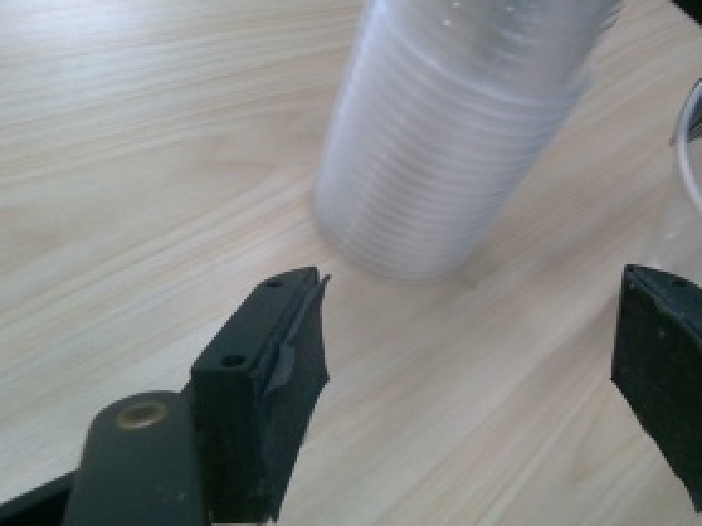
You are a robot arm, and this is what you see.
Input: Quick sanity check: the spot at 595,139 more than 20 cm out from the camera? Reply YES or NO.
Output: YES.
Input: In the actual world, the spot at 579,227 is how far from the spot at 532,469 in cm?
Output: 12.7 cm.
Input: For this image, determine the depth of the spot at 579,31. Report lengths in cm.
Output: 13.4 cm.
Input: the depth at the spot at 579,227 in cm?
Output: 25.9 cm.
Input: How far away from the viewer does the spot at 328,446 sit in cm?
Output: 17.2 cm.
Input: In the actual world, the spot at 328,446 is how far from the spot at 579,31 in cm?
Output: 13.9 cm.
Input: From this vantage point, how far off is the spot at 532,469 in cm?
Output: 18.3 cm.
